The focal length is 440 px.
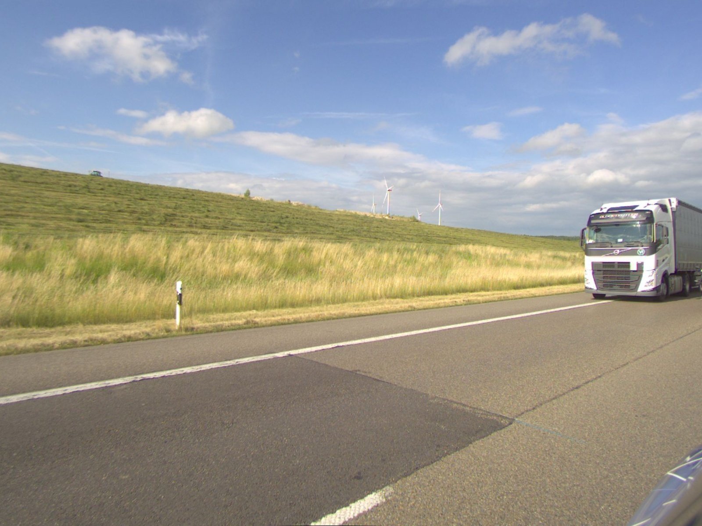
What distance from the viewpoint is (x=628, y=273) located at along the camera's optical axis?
55.0 ft

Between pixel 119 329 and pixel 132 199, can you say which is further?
pixel 132 199

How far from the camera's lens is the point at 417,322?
34.8 feet

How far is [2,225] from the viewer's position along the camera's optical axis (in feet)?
80.3

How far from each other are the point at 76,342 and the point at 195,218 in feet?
115

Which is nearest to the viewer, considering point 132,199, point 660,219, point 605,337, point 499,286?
point 605,337

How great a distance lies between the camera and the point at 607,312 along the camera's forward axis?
1282 cm

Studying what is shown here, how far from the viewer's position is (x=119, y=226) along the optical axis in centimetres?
3077

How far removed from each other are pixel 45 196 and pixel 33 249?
79.4 ft

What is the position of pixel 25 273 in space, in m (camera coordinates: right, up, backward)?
(-12.10, -0.38, -15.65)

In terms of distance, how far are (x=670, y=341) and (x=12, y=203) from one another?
39.3 metres

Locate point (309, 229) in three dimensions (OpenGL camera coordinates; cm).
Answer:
(-468, 370, -4905)

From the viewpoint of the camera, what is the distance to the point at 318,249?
3235 cm

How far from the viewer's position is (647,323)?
10572mm

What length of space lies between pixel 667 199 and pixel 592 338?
12.5m

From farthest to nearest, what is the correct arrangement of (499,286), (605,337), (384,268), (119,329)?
(384,268) → (499,286) → (119,329) → (605,337)

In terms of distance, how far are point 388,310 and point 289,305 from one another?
3365mm

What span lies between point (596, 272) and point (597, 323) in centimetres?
825

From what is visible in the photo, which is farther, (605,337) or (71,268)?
(71,268)

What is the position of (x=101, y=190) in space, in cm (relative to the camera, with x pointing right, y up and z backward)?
(-2965, 835, -5034)

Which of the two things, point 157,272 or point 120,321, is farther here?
point 157,272

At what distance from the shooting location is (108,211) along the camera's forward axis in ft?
116

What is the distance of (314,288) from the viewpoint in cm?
1746
